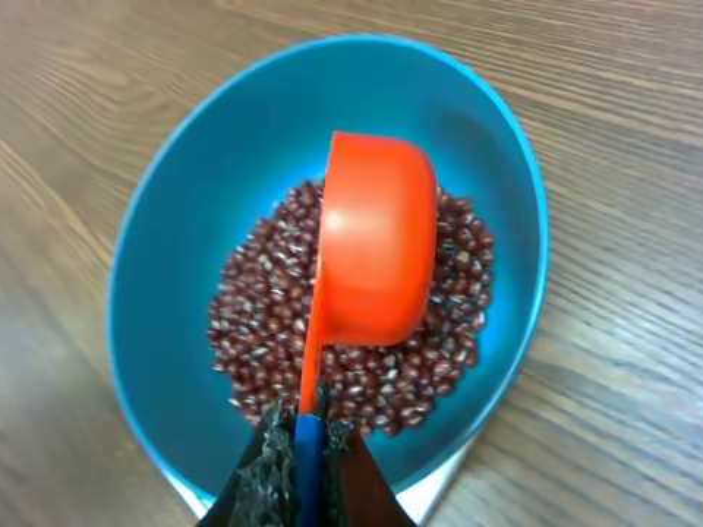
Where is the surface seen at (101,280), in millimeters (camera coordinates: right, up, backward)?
(-190, -13, -348)

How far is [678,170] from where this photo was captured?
0.22 meters

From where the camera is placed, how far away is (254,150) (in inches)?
8.72

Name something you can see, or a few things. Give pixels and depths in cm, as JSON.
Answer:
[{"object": "orange scoop", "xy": [372, 242], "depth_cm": 12.3}, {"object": "blue bowl", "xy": [180, 220], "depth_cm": 21.6}]

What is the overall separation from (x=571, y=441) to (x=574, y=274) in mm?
72

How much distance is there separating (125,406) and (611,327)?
20.0 cm

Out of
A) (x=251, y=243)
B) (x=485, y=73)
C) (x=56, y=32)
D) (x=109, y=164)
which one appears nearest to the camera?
(x=251, y=243)

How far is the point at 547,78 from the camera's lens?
0.835ft

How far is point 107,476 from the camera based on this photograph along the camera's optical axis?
11.52 inches

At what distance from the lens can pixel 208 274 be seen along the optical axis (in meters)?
0.23

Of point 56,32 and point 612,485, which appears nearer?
point 612,485

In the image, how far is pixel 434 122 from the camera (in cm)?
18.9

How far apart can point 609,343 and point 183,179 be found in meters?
0.20

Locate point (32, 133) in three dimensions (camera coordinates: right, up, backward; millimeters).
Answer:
(-320, 130, -454)

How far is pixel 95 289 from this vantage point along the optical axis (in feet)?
1.14

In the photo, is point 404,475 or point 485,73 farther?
point 485,73

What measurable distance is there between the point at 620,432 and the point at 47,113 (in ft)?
1.75

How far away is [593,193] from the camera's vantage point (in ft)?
0.75
